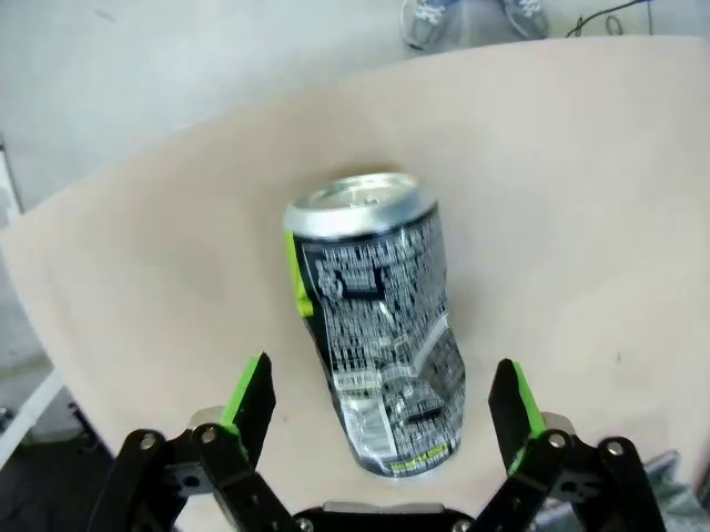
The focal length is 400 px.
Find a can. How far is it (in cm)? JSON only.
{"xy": [377, 345], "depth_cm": 12.8}
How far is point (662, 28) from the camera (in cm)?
83.3
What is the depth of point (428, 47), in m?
0.912
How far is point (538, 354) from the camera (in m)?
0.191
